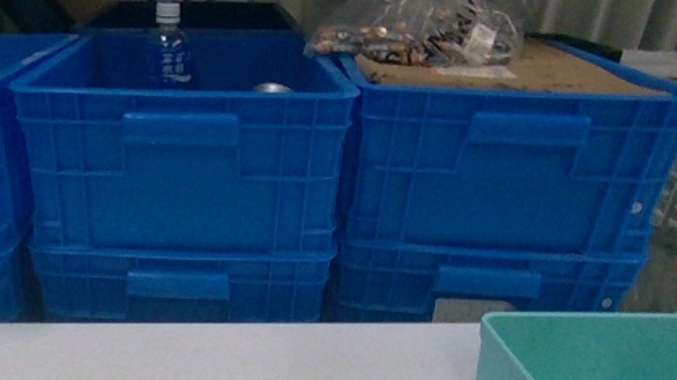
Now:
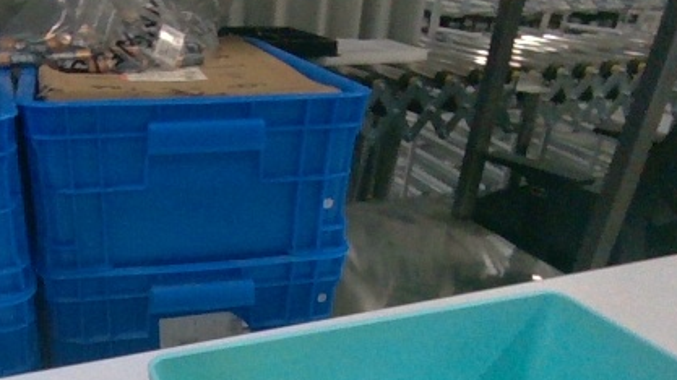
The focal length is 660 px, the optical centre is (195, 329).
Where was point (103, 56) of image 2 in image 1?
[416, 49]
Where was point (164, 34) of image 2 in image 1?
[477, 32]
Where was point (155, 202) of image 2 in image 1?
[460, 186]
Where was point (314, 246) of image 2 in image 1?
[611, 248]
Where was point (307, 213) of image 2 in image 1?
[612, 215]
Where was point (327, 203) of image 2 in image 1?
[635, 208]
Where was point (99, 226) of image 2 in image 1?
[403, 203]
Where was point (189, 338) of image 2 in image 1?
[461, 321]
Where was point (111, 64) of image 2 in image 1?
[422, 57]
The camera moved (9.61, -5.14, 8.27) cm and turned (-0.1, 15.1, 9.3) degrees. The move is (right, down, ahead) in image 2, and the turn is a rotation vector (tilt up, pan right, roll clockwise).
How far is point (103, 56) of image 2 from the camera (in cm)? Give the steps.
In image 1: (416, 49)
Lens distortion: small
Without the rotation = (416, 49) rotated by (0.1, -15.1, -9.3) degrees = (190, 42)
Shift in x = 190 − 103 = 87 px
Pixels from centre = 190 − 195 = -5 px
Depth = (focal length × move right − pixels from centre × move ahead) ÷ shift = (660 × 9.61 − (-5) × 8.27) ÷ 87 = (6342.6 − (-41.35)) ÷ 87 = 6383.95 ÷ 87 = 73.4 cm
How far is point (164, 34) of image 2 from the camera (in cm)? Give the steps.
In image 1: (477, 32)
Lens distortion: small
Without the rotation = (477, 32) rotated by (0.1, -15.1, -9.3) degrees = (242, 24)
Shift in x = 242 − 164 = 78 px
Pixels from centre = 242 − 195 = 47 px
Depth = (focal length × move right − pixels from centre × move ahead) ÷ shift = (660 × 9.61 − 47 × 8.27) ÷ 78 = (6342.6 − 388.69) ÷ 78 = 5953.91 ÷ 78 = 76.3 cm
